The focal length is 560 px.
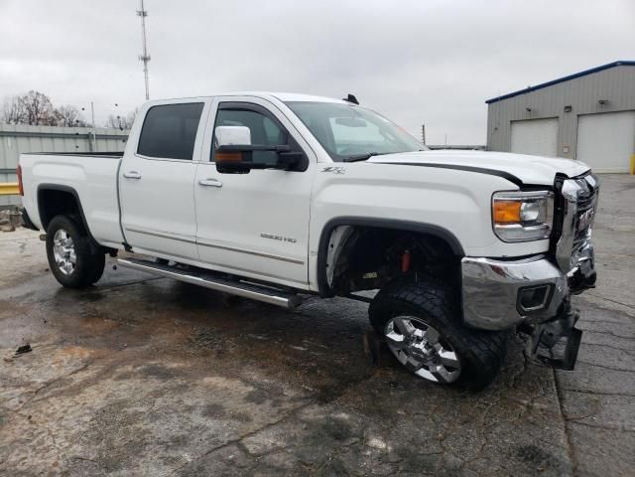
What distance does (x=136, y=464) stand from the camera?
2809 mm

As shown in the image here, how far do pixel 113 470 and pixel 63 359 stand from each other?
1728 millimetres

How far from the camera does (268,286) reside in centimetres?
442

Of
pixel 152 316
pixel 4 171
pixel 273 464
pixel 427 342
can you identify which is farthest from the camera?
pixel 4 171

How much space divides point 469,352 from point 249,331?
6.94 ft

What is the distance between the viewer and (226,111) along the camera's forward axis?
462cm

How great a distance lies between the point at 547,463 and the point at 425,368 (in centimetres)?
103

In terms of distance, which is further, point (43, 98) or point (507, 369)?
point (43, 98)

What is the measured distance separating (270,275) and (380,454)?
1763 mm

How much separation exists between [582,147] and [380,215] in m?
27.4

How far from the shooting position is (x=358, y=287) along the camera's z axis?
13.8 feet

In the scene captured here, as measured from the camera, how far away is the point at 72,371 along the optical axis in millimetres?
3982

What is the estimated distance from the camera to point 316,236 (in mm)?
3869

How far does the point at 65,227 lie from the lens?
6.03m

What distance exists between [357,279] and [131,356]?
1820 mm

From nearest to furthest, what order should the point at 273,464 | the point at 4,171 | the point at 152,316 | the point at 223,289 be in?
the point at 273,464 → the point at 223,289 → the point at 152,316 → the point at 4,171

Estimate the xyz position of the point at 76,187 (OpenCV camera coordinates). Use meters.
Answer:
(-2.48, -0.53, 5.75)

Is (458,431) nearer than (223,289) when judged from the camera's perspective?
Yes

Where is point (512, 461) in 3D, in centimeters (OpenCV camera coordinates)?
(99, 114, 284)

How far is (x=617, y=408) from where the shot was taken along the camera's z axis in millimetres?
3367

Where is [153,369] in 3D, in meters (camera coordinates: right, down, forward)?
(-1.18, 0.94, 4.00)

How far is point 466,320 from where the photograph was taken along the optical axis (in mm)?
3307
